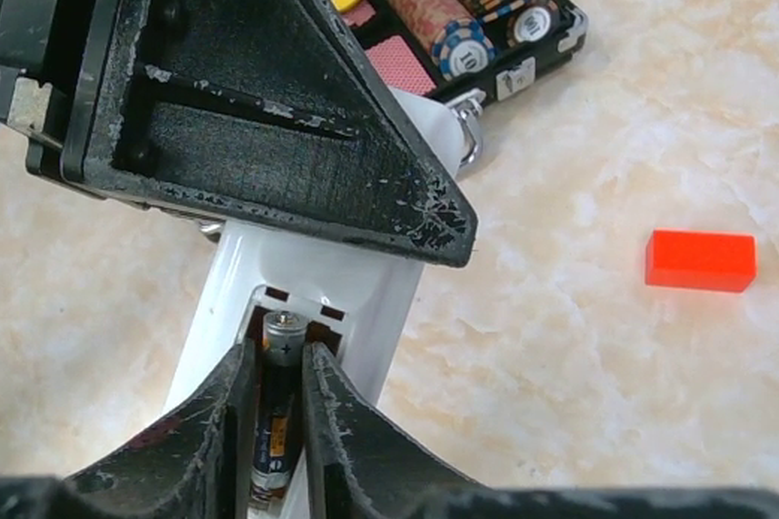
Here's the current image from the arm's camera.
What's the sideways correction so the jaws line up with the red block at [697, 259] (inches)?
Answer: Right by 9.0 in
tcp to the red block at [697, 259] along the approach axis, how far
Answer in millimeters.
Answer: 153 mm
